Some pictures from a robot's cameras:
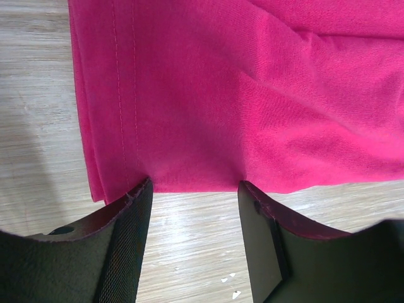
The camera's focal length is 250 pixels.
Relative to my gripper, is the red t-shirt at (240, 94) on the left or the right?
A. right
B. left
A
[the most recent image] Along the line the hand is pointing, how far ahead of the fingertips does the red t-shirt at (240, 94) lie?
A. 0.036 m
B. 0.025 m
B
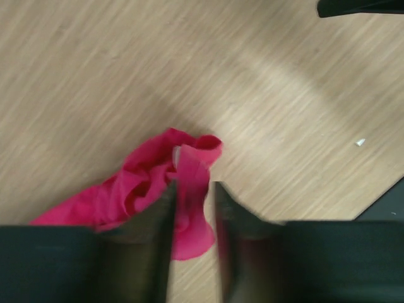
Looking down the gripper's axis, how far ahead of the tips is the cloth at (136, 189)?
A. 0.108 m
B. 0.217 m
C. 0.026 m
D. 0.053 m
A
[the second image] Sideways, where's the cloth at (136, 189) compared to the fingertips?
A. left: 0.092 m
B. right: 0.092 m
A
